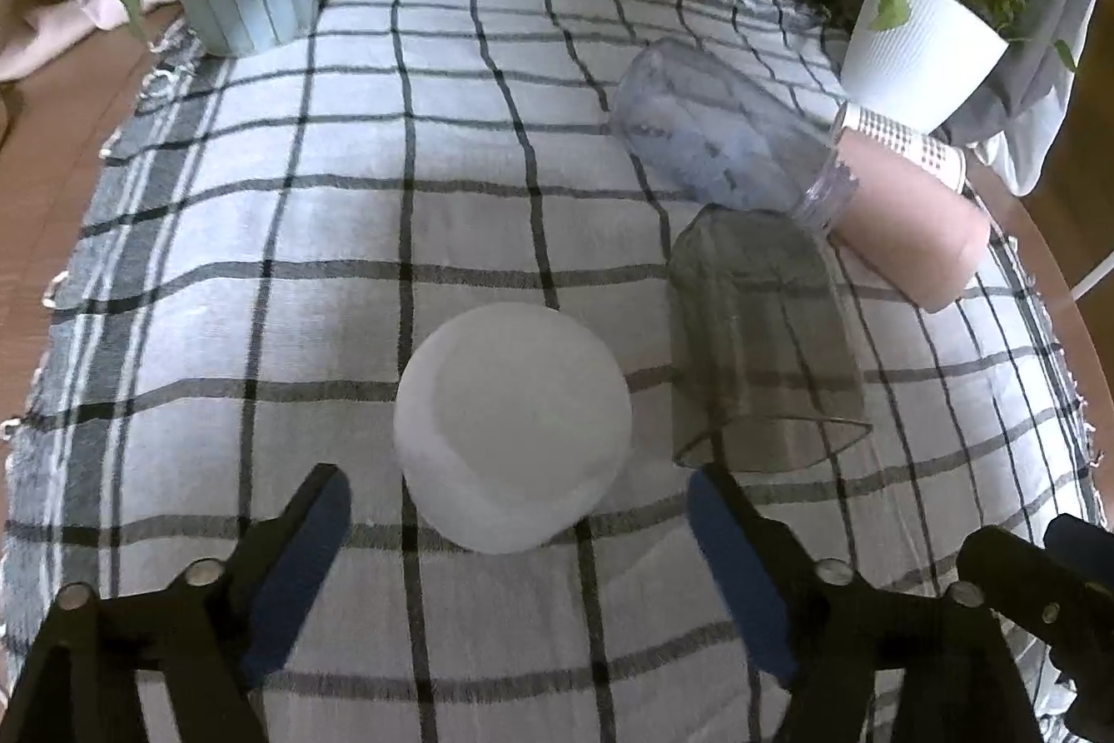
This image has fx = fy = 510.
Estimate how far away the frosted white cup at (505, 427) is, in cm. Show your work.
Actual span ≈ 6.0 cm
Edge pixels: (401, 464), (625, 385)
Span in the image = √((625 - 401)² + (464 - 385)²) = 238 px
Depth = focal length · actual span / span in the image = 510 · 6.0 / 238 = 12.9 cm
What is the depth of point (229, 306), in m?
0.191
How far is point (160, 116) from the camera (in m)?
0.246
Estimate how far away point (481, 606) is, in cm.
15.3
